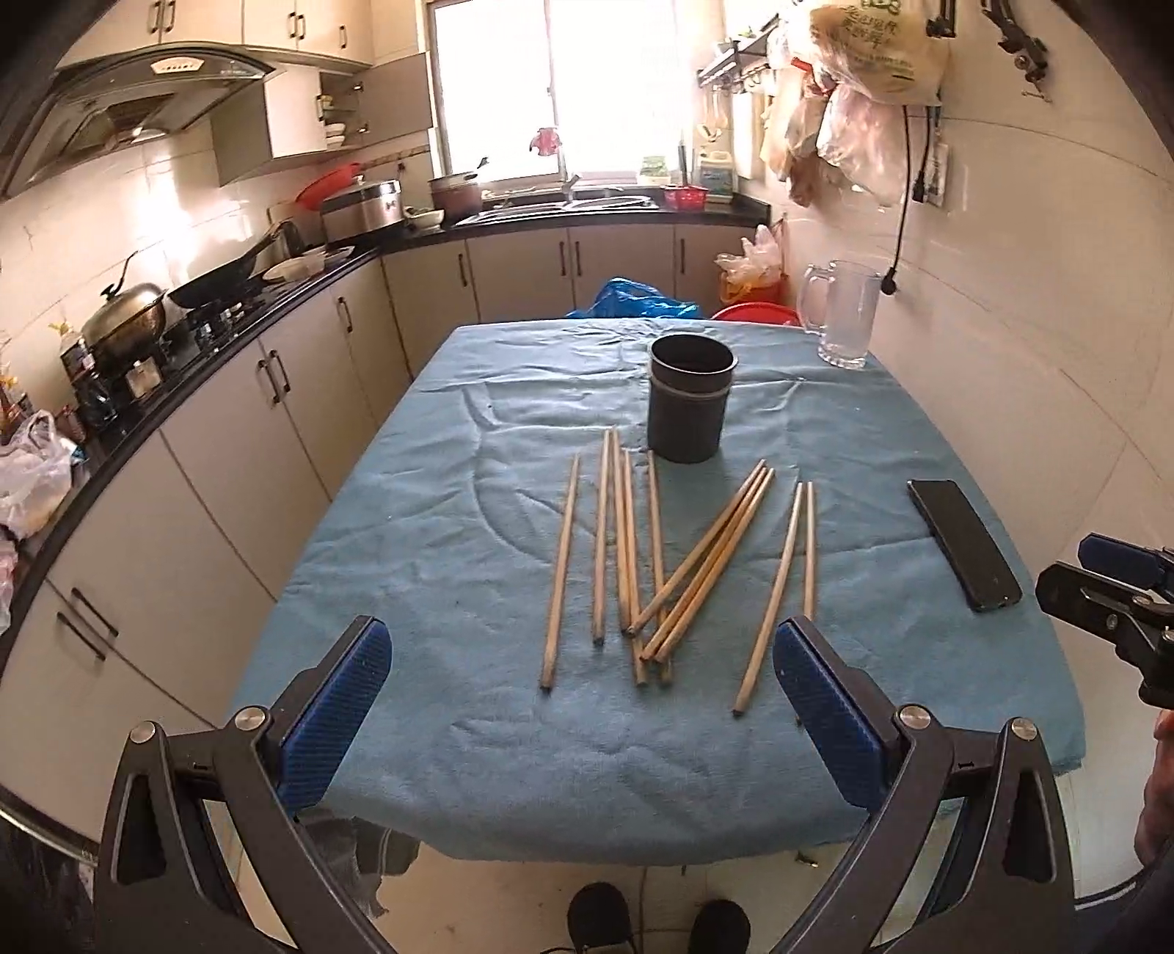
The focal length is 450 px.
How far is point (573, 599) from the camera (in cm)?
31.7
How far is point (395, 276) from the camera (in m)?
1.49
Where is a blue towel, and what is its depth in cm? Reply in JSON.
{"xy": [438, 538], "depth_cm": 36.7}
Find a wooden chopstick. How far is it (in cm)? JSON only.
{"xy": [797, 508], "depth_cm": 36.6}
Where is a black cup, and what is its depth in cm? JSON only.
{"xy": [698, 389], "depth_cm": 36.7}
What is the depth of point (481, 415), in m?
0.51
